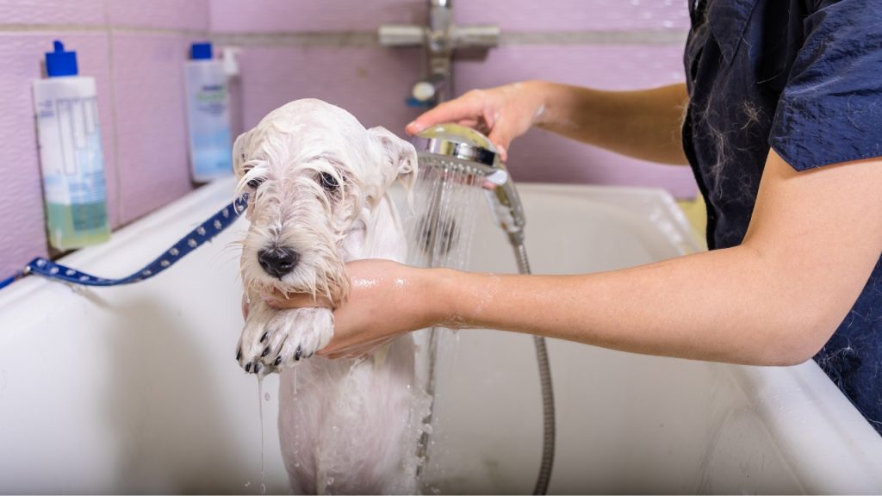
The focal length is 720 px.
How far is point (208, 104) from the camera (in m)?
1.405
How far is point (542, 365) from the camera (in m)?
1.088
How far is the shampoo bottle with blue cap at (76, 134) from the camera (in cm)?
100.3
